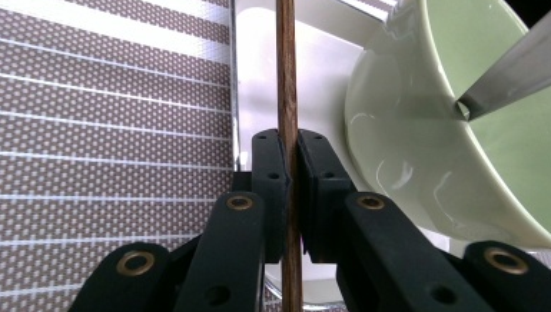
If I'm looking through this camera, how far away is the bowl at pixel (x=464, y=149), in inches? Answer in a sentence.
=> The bowl at pixel (x=464, y=149) appears at a camera distance of 3.6 in.
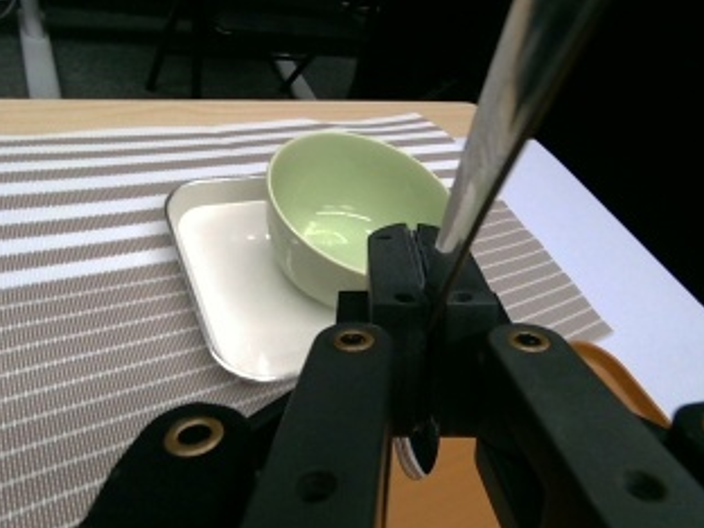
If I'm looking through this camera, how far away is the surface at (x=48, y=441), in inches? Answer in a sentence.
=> The surface at (x=48, y=441) appears at a camera distance of 8.5 in.
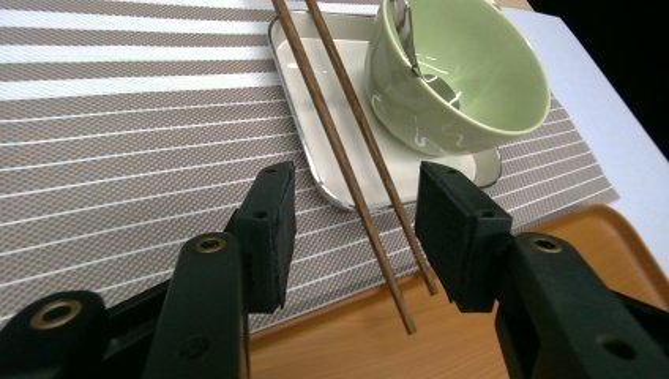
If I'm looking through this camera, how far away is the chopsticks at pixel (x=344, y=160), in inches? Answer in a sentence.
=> The chopsticks at pixel (x=344, y=160) appears at a camera distance of 7.4 in.
